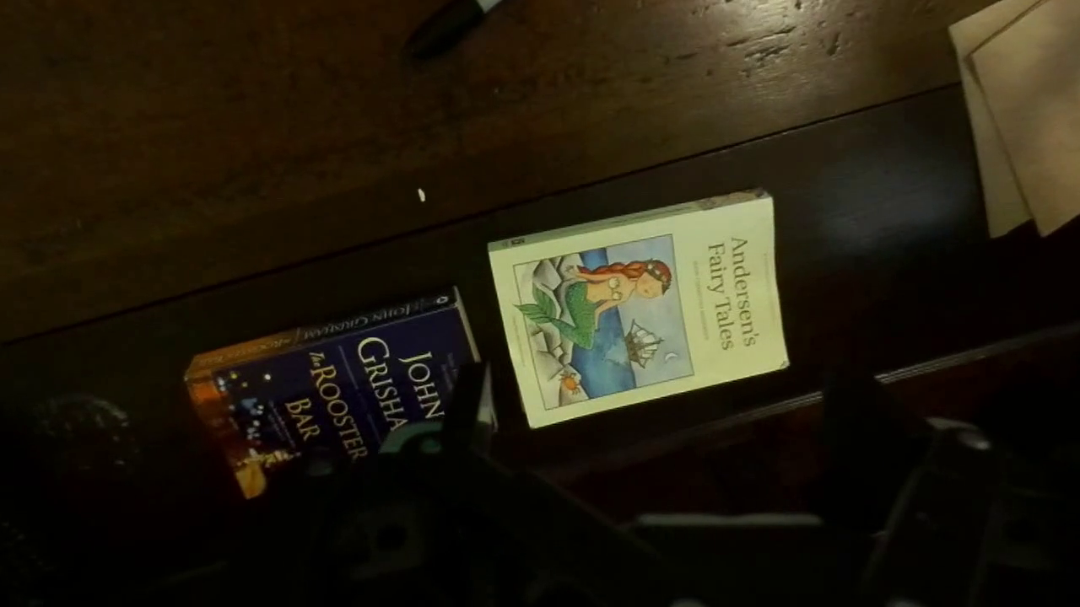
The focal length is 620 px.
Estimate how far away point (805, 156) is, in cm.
43.8
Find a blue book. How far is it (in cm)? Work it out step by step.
Pixel: (337, 362)
Endpoints: (210, 431), (475, 346)
Size in pixels = √((475 - 210)² + (431 - 346)²) = 278 px
Actual size ≈ 19.2 cm
Distance from the camera = focal length × actual size / size in pixels = 620 × 19.2 / 278 = 42.8 cm
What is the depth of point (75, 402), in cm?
44.8
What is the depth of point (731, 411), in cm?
51.8
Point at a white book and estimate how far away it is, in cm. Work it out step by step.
Pixel: (633, 312)
Endpoints: (506, 336), (775, 282)
Size in pixels = √((775 - 506)² + (336 - 282)²) = 274 px
Actual size ≈ 20.2 cm
Distance from the camera = focal length × actual size / size in pixels = 620 × 20.2 / 274 = 45.7 cm
